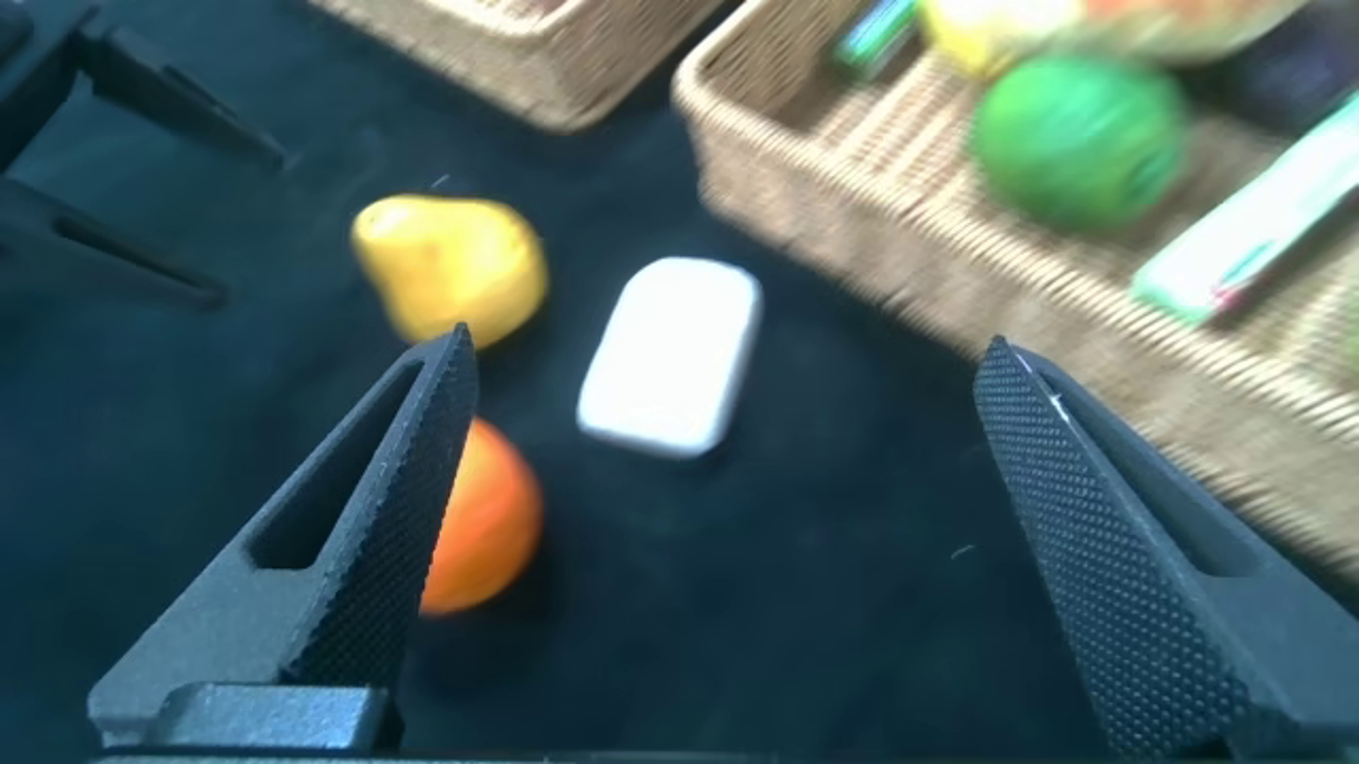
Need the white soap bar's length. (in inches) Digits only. 3.6
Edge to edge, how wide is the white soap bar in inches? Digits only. 2.5
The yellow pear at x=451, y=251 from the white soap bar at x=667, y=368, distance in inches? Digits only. 4.3
